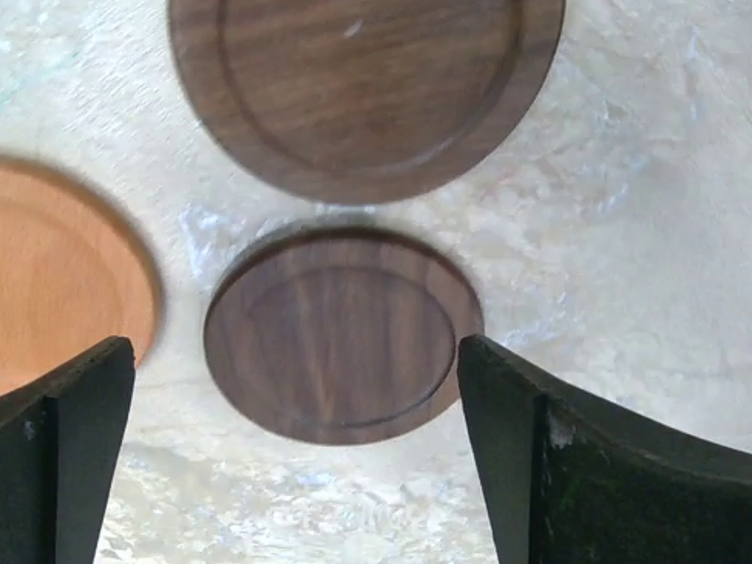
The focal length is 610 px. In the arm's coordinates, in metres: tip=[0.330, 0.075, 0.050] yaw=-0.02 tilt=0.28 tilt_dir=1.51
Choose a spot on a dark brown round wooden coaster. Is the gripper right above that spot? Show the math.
Dark brown round wooden coaster: pixel (335, 331)
Spot straight below the gripper: (293, 271)
Gap right in the picture ≈ 0.012 m
Gap up in the picture ≈ -0.024 m
Picture right, in the arm's axes = (cos(yaw), sin(yaw)) = (cos(-0.02), sin(-0.02)) = (1.000, -0.020)
Picture up, in the arm's axes = (-sin(yaw), cos(yaw)) = (0.020, 1.000)
Move = gap right × picture right + gap up × picture up = 0.012 × (1.000, -0.020) + (-0.024) × (0.020, 1.000) = (0.012, -0.024) m
Target = tip + move = (0.330, 0.075) + (0.012, -0.024) = (0.342, 0.051) m
Length of the move = √(0.012² + (-0.024)²) = 0.027 m
Lined up (within 0.02 m)? 0.027 ≥ 0.02, so no
